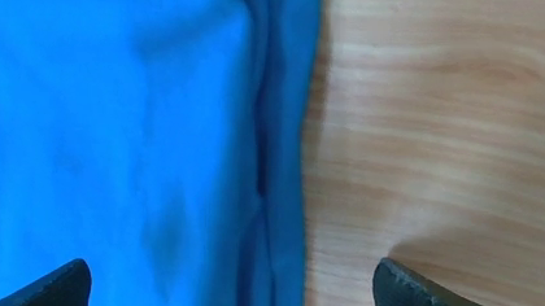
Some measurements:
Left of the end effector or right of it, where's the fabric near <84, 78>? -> From what I can see, left.
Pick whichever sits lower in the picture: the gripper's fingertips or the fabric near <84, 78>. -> The gripper's fingertips are lower in the picture.
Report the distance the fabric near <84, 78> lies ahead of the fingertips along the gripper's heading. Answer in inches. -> 2.0 in forward.
